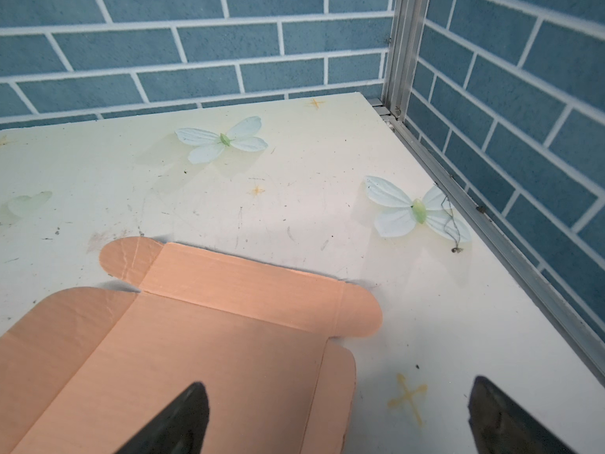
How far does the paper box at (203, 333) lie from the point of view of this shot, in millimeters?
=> 184 millimeters
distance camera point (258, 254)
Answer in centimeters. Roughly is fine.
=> 23 centimeters
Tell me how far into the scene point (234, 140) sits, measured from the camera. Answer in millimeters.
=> 344 millimeters
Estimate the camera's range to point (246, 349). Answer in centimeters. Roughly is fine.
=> 17 centimeters
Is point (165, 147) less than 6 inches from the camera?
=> No
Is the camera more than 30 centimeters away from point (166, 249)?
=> No
